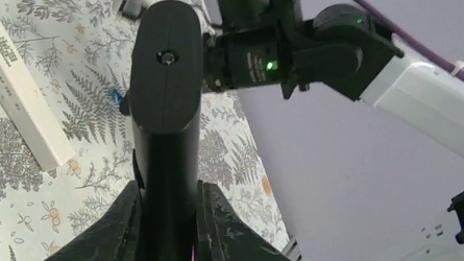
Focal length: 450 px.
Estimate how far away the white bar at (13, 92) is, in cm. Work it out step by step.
Physical size ≈ 3.4 cm
Edges: (0, 100), (33, 81)
Size in the image = √((33 − 0)² + (100 − 81)²) = 38 px
Distance = focal length × physical size ÷ size in the image = 450 × 3.4 ÷ 38 = 40.3 cm
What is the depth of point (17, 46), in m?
0.45
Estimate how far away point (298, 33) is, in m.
0.39
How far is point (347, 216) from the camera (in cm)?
88.0
